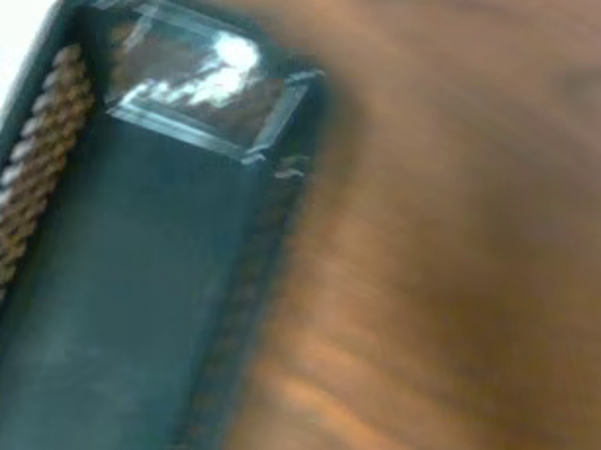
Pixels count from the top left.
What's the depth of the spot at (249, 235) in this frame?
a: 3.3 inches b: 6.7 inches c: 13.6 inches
c
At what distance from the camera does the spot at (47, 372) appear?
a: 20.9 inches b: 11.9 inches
b
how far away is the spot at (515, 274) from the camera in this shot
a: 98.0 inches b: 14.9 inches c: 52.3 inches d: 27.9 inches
b
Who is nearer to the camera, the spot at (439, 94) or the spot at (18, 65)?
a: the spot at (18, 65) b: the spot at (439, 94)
a
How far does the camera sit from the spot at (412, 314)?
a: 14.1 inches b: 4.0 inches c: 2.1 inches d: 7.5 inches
a
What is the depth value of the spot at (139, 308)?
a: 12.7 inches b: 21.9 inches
a
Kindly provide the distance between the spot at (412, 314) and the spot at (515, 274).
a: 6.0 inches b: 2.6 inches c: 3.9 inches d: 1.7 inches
b
